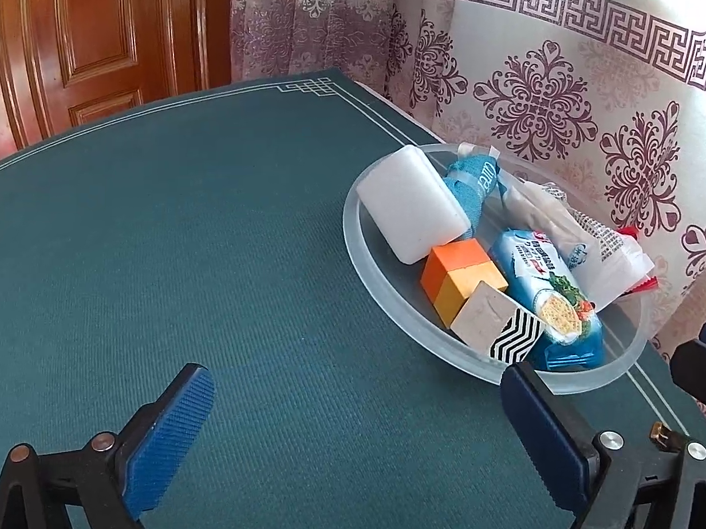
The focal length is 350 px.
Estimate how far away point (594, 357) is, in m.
0.156
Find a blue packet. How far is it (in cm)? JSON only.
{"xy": [543, 283], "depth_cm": 17.6}
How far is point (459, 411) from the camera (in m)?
0.163
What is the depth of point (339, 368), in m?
0.176
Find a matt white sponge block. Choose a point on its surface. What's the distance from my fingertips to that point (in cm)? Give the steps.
Where the fingertips would meet: pixel (358, 355), depth ≈ 13.1 cm
Matt white sponge block: pixel (409, 201), depth ≈ 19.5 cm
Forward = object depth − fingertip depth = 19.5 − 13.1 = 6.4 cm
Right of the fingertips ≈ 2.8 cm
Down from the fingertips ≈ -7.0 cm
Distance = √(forward² + right² + down²) = √(6.4² + 2.8² + (-7.0)²) = 9.9 cm
